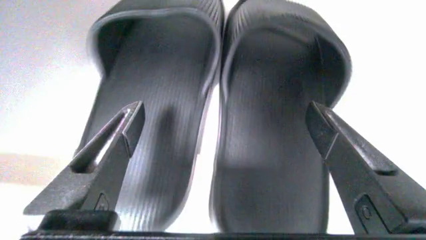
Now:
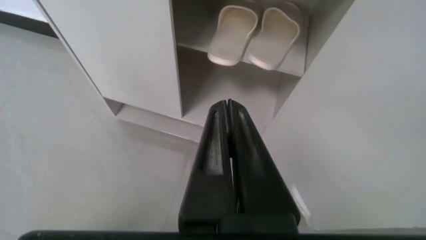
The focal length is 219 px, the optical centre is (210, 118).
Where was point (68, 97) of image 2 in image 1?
out of view
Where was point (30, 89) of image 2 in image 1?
out of view
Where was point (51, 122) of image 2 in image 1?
out of view
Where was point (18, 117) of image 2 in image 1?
out of view
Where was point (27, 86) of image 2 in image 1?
out of view
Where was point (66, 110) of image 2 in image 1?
out of view
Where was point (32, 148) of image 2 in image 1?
out of view
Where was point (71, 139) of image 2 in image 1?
out of view
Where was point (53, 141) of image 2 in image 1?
out of view
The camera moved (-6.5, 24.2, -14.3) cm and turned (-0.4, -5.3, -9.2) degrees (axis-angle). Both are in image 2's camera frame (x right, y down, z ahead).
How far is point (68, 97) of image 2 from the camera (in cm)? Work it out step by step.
In image 1: out of view, so can't triangulate
Estimated depth ≈ 84.2 cm
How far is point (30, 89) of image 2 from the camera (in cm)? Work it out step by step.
In image 1: out of view, so can't triangulate
Estimated depth ≈ 86.1 cm
